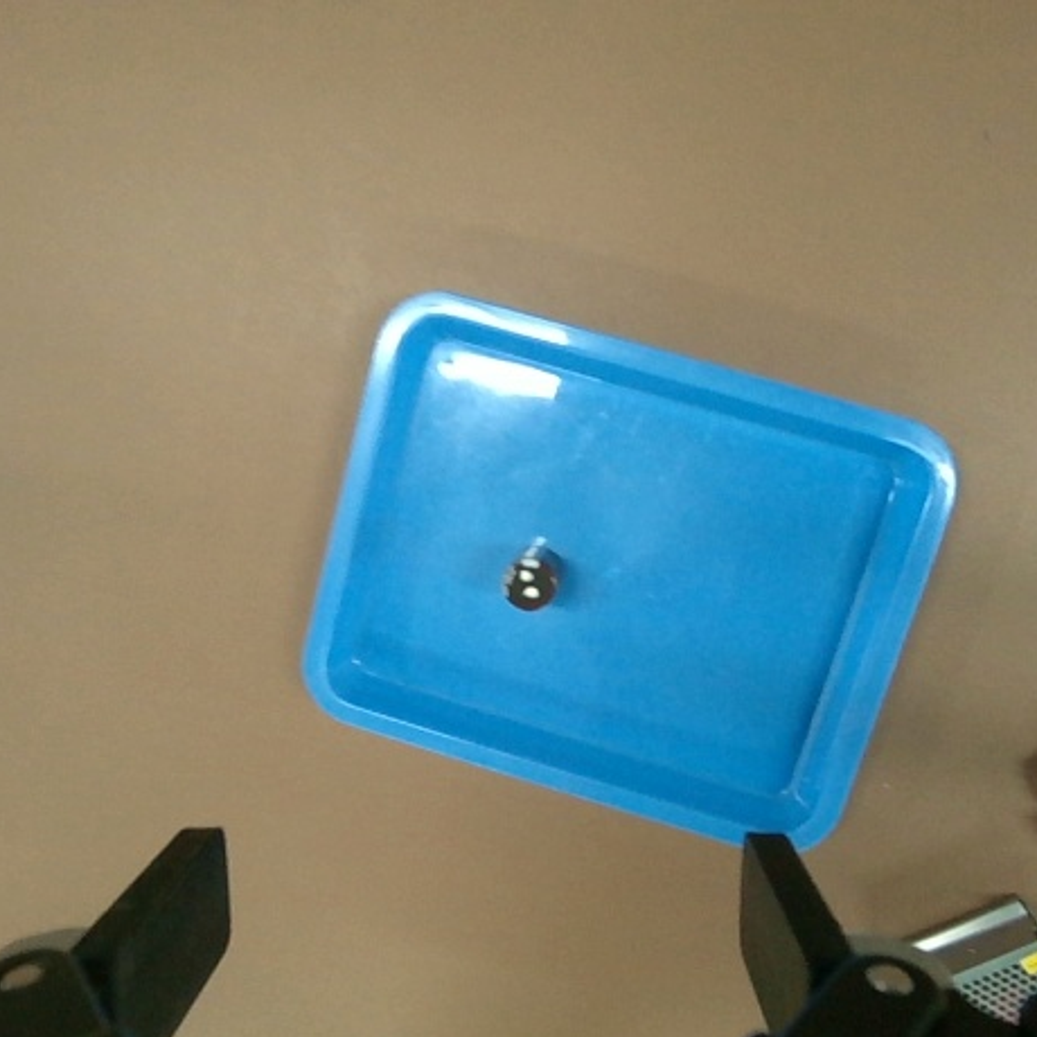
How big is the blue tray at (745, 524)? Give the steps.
Actual size: about 33.3 cm
Opposite edges: (343, 497), (899, 653)
Size in the image = sqrt((899 - 343)^2 + (653 - 497)^2) = 577 px
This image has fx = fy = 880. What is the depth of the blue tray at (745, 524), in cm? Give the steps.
Depth = focal length * actual size / size in the image = 880 * 33.3 / 577 = 50.8 cm
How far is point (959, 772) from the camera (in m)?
0.530
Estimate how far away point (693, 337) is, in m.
0.507
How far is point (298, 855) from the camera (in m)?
0.585
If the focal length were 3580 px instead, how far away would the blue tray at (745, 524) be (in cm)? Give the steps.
Depth = focal length * actual size / size in the image = 3580 * 33.3 / 577 = 206.6 cm
